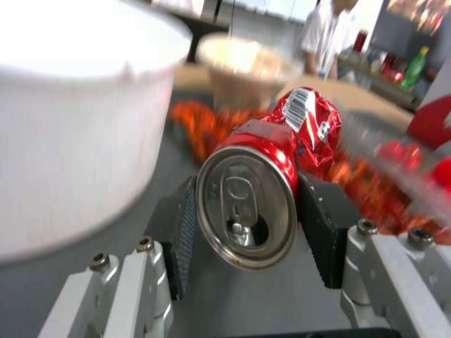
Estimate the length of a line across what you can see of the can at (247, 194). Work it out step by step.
Physical span ≈ 5.0 cm
Endpoints: (196, 194), (294, 195)
Span in pixels = √((294 − 196)² + (195 − 194)²) = 98 px
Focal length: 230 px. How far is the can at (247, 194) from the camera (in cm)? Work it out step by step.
Depth = focal length × physical span ÷ span in pixels = 230 × 5.0 ÷ 98 = 11.7 cm
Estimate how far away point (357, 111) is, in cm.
60.0
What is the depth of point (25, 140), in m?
0.087
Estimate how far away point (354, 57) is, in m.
1.510
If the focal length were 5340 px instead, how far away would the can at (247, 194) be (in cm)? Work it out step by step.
Depth = focal length × physical span ÷ span in pixels = 5340 × 5.0 ÷ 98 = 272.4 cm
